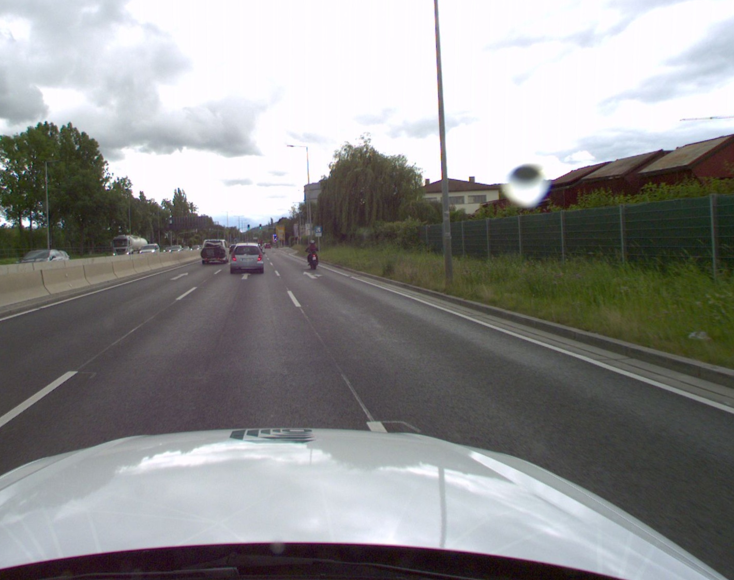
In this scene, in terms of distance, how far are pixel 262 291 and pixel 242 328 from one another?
7.61 meters

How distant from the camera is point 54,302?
1226cm

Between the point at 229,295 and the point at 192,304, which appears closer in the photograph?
the point at 192,304

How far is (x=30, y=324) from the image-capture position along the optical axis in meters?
8.76

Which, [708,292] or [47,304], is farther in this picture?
[47,304]

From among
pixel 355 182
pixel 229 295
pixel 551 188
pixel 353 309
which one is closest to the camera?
pixel 353 309

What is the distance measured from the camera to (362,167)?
163 ft

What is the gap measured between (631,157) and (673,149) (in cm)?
121

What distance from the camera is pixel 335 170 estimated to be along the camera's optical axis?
52.1 m

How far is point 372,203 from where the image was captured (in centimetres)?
5248

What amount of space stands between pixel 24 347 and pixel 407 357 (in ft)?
18.3

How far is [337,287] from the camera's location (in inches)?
695

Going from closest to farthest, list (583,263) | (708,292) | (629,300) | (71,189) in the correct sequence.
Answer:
1. (708,292)
2. (629,300)
3. (583,263)
4. (71,189)

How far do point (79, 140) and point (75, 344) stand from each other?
7221 centimetres

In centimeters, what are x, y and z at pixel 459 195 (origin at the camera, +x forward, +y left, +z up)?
(8281, -1364, 1495)

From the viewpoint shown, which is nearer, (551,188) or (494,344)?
(494,344)

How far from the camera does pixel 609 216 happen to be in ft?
47.4

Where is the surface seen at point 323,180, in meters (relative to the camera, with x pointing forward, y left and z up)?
(56.63, 5.33, 12.29)

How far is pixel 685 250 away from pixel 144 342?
11289 mm

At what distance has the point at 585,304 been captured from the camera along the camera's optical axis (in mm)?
10418

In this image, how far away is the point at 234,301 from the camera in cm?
1306

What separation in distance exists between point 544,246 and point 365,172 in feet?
119

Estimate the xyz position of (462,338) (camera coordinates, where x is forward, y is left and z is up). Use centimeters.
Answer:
(840, -138, -70)
